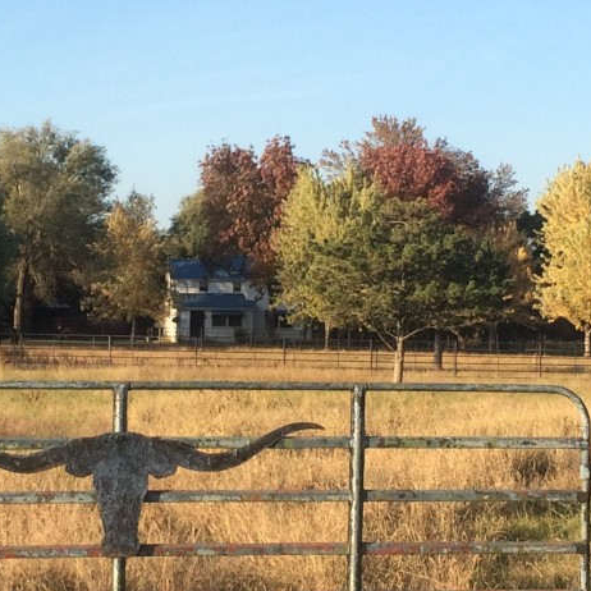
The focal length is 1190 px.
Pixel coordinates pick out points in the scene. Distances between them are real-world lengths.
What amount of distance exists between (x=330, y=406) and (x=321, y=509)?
15.5 m

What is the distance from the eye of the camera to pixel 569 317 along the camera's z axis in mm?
64206

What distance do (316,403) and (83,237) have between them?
52.7 metres

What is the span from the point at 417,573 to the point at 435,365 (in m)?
43.2

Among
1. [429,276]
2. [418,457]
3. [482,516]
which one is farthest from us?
[429,276]

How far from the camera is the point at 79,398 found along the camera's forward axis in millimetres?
28742

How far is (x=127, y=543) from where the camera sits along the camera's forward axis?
6.09 m

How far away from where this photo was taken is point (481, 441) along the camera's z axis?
6464mm

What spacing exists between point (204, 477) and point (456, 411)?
43.2ft

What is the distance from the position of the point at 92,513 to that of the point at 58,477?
3489 millimetres

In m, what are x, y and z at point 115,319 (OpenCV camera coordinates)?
(-11.78, 1.55, 77.55)

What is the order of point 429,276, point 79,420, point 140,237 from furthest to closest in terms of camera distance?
point 140,237 → point 429,276 → point 79,420

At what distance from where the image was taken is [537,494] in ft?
21.7

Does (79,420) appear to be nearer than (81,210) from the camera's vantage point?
Yes

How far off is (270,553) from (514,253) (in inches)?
2704

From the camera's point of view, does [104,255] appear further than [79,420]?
Yes

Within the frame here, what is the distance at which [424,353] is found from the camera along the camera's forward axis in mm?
55784

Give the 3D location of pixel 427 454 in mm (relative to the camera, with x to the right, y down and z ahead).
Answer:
(1533, 1858, 14020)

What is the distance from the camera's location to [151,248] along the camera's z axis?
77.6 m

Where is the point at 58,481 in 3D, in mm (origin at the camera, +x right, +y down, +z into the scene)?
(-2435, 1911, 12058)

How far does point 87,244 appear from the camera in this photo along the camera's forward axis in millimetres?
75025

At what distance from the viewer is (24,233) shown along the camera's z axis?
7424cm

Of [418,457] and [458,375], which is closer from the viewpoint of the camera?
[418,457]
